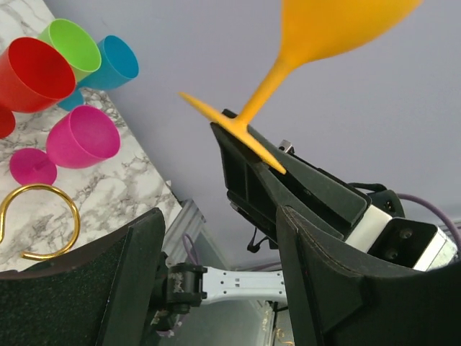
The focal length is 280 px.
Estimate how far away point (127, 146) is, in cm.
68.3
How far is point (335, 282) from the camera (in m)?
0.066
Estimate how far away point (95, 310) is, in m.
0.073
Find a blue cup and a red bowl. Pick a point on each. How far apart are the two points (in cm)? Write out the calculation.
Blue cup: at (111, 70), depth ≈ 48.3 cm
Red bowl: at (37, 78), depth ≈ 39.0 cm
Gap in the image plane ≈ 7.8 cm
Depth gap = 48.3 - 39.0 = 9.3 cm
Straight-line distance = √(gap in the image plane² + depth gap²) = √(7.8² + 9.3²) = 12.1 cm
